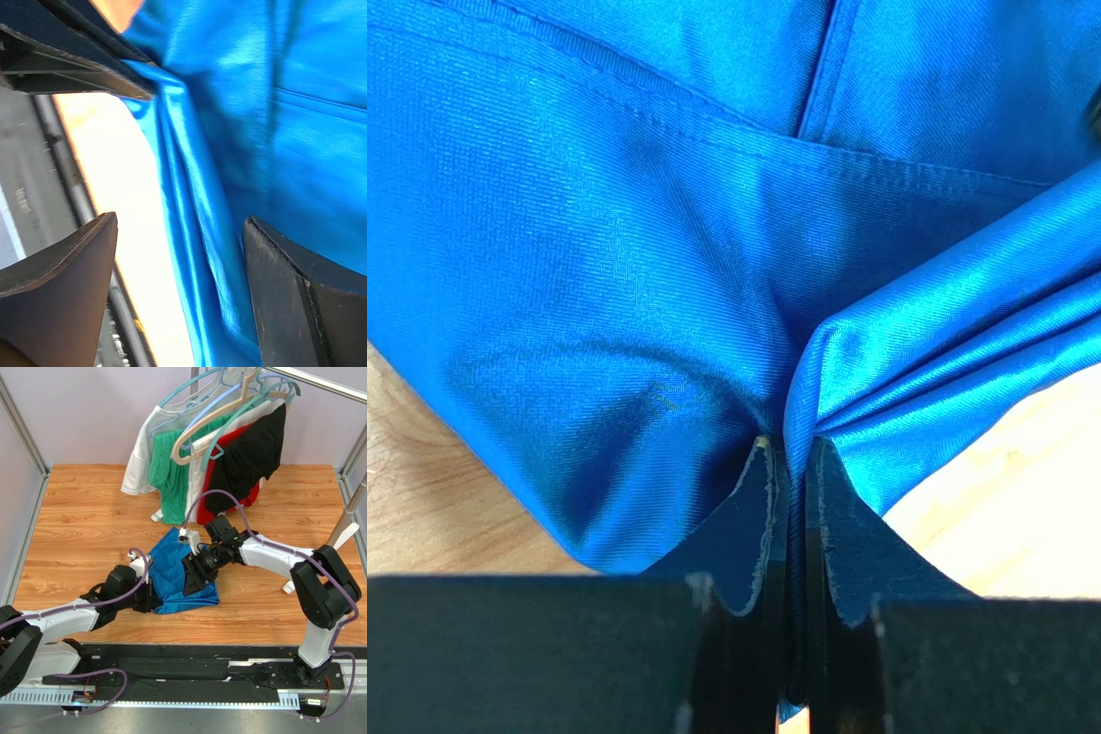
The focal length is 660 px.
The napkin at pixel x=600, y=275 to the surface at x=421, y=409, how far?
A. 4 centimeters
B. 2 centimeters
A

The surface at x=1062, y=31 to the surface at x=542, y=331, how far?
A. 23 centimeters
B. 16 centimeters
B

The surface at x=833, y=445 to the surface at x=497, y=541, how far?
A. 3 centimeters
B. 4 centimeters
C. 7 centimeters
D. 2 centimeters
C

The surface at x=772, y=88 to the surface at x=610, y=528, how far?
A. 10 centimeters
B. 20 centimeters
A

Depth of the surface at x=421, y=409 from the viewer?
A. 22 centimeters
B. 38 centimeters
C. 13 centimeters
C

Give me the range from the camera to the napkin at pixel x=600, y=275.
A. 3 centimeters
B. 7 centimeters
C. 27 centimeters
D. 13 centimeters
D

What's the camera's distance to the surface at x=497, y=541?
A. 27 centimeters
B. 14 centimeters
B

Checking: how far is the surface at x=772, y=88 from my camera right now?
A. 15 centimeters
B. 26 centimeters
A

